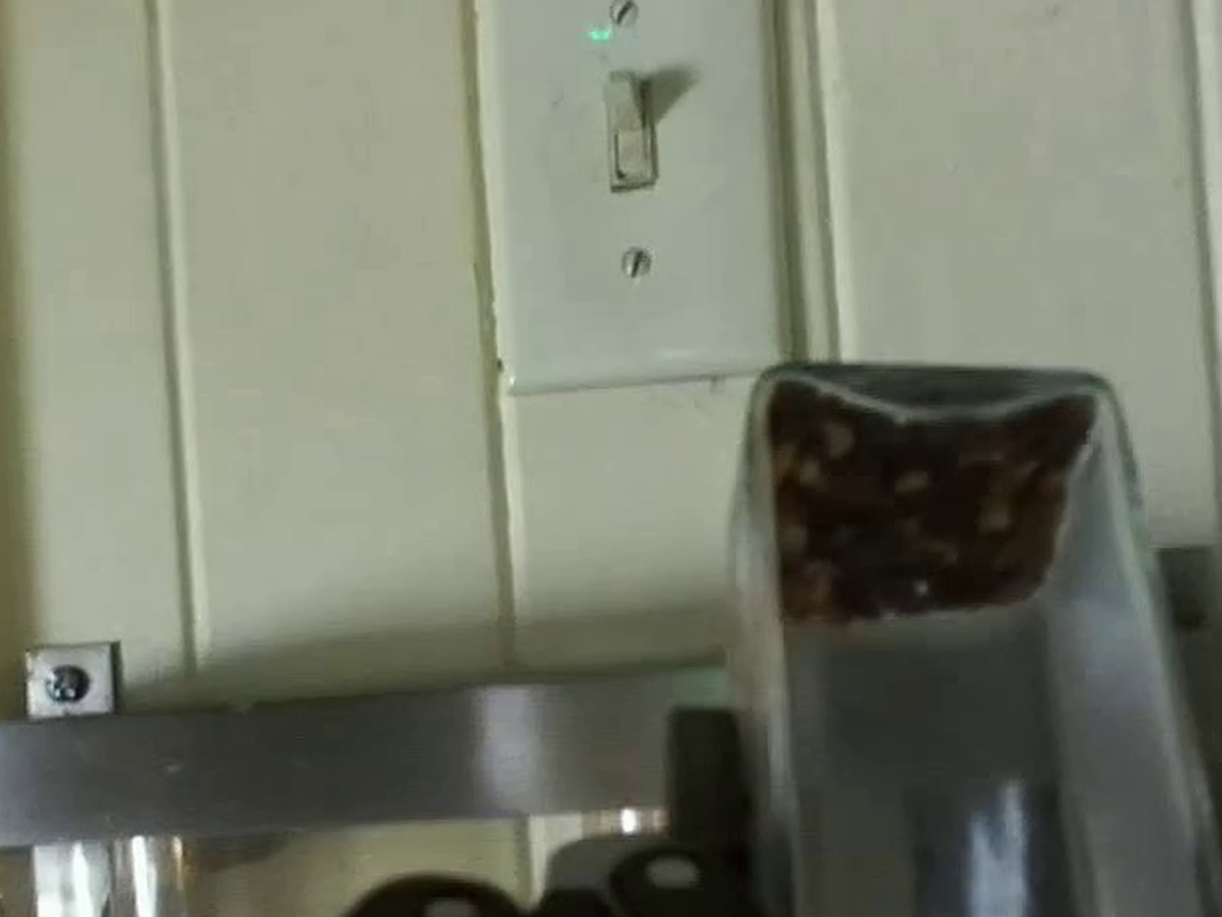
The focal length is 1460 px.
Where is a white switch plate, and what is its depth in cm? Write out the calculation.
Pixel: (602, 330)
Edges: (486, 158), (777, 141)
Apparent size = √((777 − 486)² + (158 − 141)²) = 291 px
Physical size ≈ 7.0 cm
Distance = focal length × physical size / apparent size = 1460 × 7.0 / 291 = 35.1 cm
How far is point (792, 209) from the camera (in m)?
0.34
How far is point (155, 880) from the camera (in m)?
0.32
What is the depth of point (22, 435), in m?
0.37
